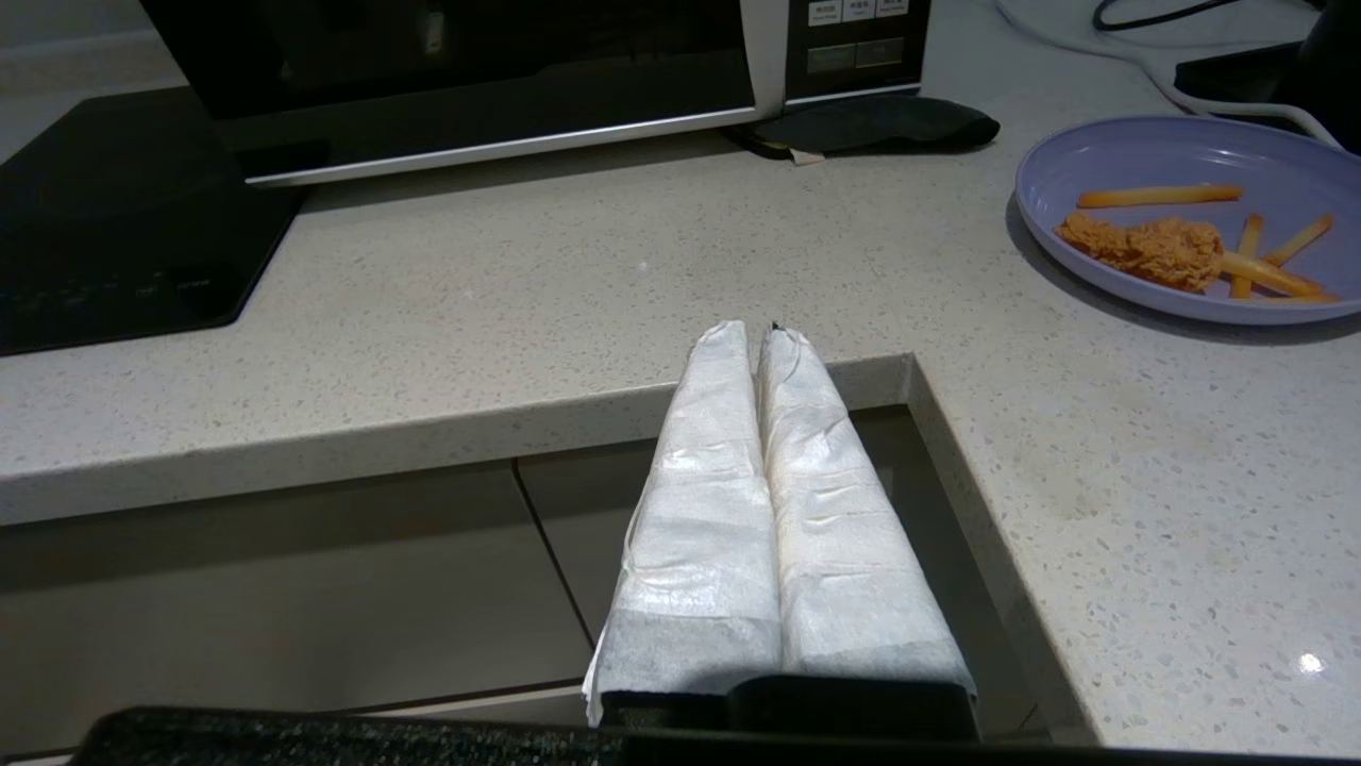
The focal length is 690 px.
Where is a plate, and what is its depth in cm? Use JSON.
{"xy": [1297, 177], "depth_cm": 38.9}
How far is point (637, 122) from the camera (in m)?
0.470
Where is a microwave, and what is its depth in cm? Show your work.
Pixel: (352, 88)
Edges: (196, 92), (881, 92)
Span in pixels = 881 − 196 = 685 px
True span ≈ 44.8 cm
Depth = focal length × true span / span in pixels = 690 × 44.8 / 685 = 45.1 cm
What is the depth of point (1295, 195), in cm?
38.0
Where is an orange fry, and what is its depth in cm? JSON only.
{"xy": [1315, 230], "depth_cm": 35.7}
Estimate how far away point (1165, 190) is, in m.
0.395
